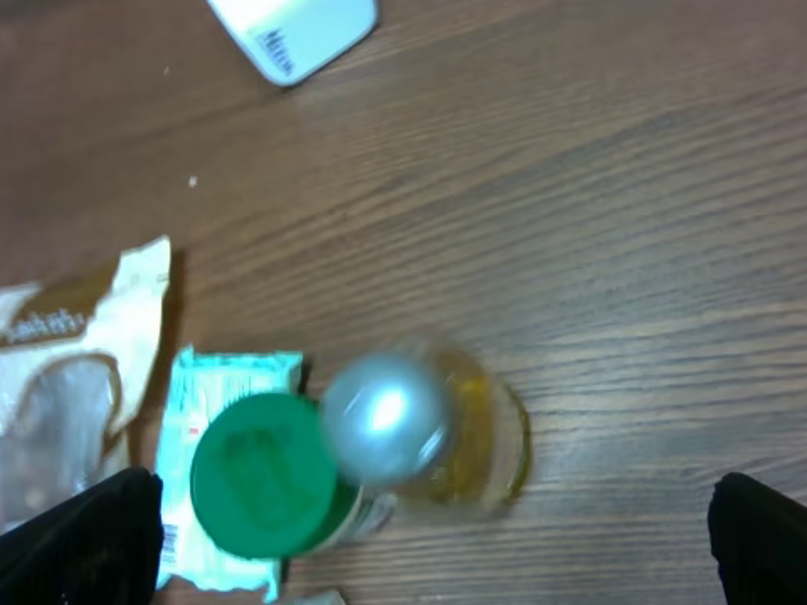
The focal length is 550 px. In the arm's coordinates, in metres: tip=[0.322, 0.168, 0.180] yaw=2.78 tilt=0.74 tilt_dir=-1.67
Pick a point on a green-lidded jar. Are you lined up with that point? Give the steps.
Green-lidded jar: at (276, 505)
Spot straight below the gripper: (536, 472)
Error right in the picture ≈ -0.094 m
Error up in the picture ≈ -0.012 m
Picture right, in the arm's axes = (cos(yaw), sin(yaw)) = (cos(2.78), sin(2.78)) = (-0.935, 0.354)
Picture up, in the arm's axes = (-sin(yaw), cos(yaw)) = (-0.354, -0.935)
Move = error right × picture right + error up × picture up = -0.094 × (-0.935, 0.354) + (-0.012) × (-0.354, -0.935) = (0.092, -0.022) m
Goal = tip + move = (0.322, 0.168) + (0.092, -0.022) = (0.414, 0.146) m
Length of the move = √(0.092² + (-0.022)²) = 0.095 m
Lined up (within 0.02 m)? 0.095 ≥ 0.02, so no
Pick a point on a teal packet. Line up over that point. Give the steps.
Teal packet: at (216, 378)
Spot straight below the gripper: (536, 472)
Error right in the picture ≈ -0.168 m
Error up in the picture ≈ 0.046 m
Picture right, in the arm's axes = (cos(yaw), sin(yaw)) = (cos(2.78), sin(2.78)) = (-0.935, 0.354)
Picture up, in the arm's axes = (-sin(yaw), cos(yaw)) = (-0.354, -0.935)
Move = error right × picture right + error up × picture up = -0.168 × (-0.935, 0.354) + 0.046 × (-0.354, -0.935) = (0.141, -0.102) m
Goal = tip + move = (0.322, 0.168) + (0.141, -0.102) = (0.463, 0.066) m
Length of the move = √(0.141² + (-0.102)²) = 0.174 m
Lined up before the move (within 0.02 m)? 0.174 ≥ 0.02, so no
